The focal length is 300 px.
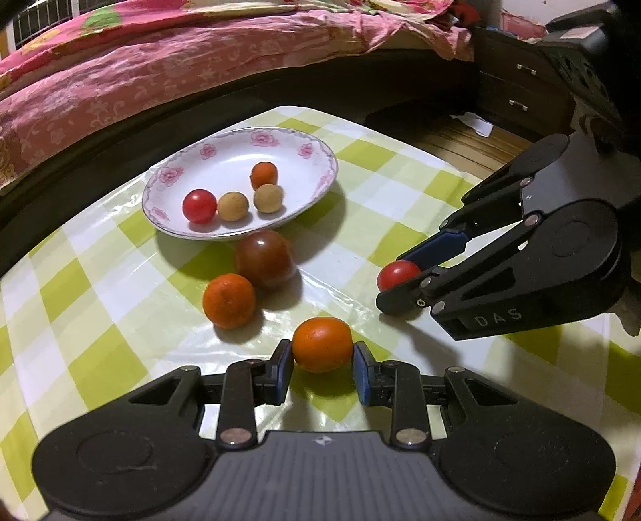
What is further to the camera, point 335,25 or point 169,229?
point 335,25

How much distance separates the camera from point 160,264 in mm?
217

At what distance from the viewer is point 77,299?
0.189 meters

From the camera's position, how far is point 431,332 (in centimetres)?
18.0

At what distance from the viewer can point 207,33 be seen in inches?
11.12

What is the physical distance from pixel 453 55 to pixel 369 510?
1212mm

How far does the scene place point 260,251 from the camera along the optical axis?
0.597 feet

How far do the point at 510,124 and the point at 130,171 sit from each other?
56.92 inches

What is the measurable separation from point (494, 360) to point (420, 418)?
0.432 ft

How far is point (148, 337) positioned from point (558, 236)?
227 millimetres

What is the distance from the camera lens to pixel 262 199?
23.1 cm

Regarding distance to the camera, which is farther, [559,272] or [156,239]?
[156,239]

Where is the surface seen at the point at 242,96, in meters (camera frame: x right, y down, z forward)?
(-0.111, -0.261, 0.363)

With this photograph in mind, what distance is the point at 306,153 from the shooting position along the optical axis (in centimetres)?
28.3

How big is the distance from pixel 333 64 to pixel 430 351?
536 mm

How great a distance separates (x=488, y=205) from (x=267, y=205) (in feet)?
0.538

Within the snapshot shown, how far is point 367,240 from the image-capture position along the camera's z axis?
0.233 m

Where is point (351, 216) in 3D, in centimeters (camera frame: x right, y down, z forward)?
(2.7, -5.2, 25.2)

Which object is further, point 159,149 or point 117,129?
point 159,149

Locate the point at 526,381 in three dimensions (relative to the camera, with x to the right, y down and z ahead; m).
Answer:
(0.135, 0.068, 0.151)

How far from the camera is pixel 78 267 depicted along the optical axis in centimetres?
21.0

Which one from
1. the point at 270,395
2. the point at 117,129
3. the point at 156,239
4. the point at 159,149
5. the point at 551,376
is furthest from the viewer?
the point at 159,149

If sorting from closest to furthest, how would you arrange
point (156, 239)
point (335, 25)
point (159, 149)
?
point (156, 239), point (159, 149), point (335, 25)
